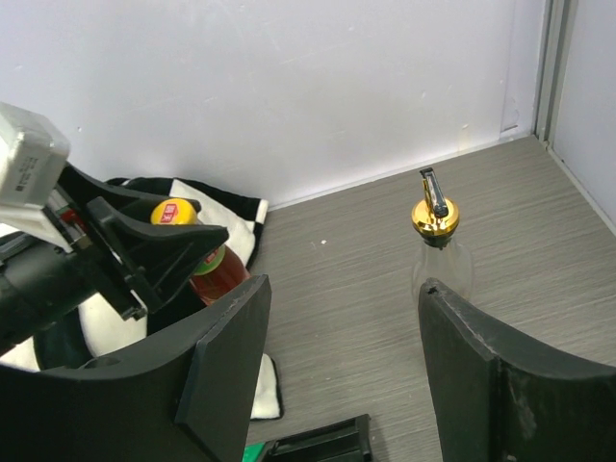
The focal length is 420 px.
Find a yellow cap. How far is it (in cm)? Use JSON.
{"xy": [174, 212], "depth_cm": 32.1}
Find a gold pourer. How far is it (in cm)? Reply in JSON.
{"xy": [434, 214], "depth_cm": 29.7}
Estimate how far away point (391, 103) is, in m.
0.660
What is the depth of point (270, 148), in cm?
68.6
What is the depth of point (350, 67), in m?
0.609
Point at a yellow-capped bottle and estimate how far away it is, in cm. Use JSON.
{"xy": [222, 273], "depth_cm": 37.6}
